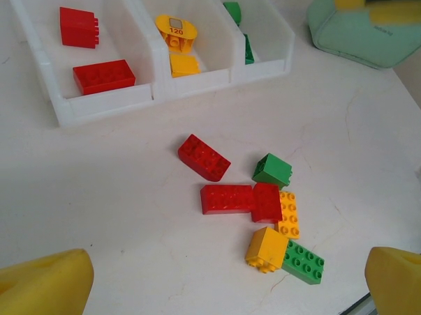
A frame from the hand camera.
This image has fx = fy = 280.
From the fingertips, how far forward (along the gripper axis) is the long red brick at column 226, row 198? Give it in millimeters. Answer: 207
